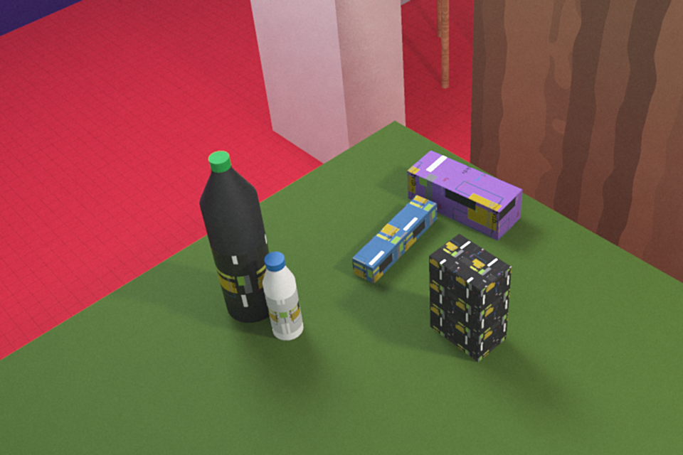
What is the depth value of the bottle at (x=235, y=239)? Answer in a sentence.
It's roughly 4.1 feet from the lens.

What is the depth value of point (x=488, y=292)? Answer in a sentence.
It's roughly 3.9 feet from the lens.

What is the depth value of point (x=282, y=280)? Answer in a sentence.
It's roughly 4.1 feet from the lens.

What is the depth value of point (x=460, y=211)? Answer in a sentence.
It's roughly 4.9 feet from the lens.

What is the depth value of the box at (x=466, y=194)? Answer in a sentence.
It's roughly 4.8 feet from the lens.

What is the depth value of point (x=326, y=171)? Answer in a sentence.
It's roughly 5.4 feet from the lens.

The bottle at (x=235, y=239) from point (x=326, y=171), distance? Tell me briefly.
roughly 1.4 feet

